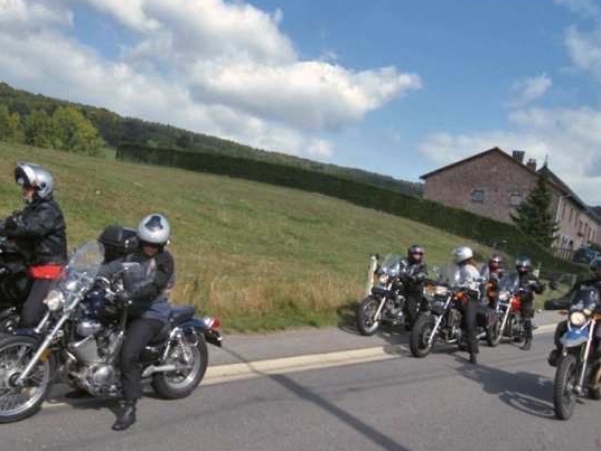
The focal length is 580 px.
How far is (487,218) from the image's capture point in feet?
148

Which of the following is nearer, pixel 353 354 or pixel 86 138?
pixel 353 354

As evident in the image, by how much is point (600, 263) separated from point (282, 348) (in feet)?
13.7

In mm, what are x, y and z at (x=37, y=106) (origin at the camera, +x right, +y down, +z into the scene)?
(-33845, -15265, 74806)

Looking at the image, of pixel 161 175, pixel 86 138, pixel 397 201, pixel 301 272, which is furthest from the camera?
pixel 86 138

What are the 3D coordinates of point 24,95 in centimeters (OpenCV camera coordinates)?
(-3756, -1764, 7895)

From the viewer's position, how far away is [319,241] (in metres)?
26.4

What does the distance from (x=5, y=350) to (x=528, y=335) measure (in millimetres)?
9489

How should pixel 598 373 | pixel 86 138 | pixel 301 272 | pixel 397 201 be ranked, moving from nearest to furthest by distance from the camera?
1. pixel 598 373
2. pixel 301 272
3. pixel 397 201
4. pixel 86 138

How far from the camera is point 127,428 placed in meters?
4.72

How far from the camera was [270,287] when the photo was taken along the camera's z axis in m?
10.4

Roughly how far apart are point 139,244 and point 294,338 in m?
3.99

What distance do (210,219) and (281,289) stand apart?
1344 cm

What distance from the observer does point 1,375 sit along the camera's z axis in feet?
14.6

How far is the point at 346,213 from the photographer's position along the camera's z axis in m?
40.4

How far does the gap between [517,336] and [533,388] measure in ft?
12.2

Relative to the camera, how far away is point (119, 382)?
16.3ft

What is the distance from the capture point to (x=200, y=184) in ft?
129

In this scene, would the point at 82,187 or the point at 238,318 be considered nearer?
the point at 238,318

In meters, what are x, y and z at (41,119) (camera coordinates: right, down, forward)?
(-31.61, -13.00, 71.09)

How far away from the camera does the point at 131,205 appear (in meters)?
21.8

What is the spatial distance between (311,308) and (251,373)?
3.97m

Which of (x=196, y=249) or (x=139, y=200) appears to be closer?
(x=196, y=249)
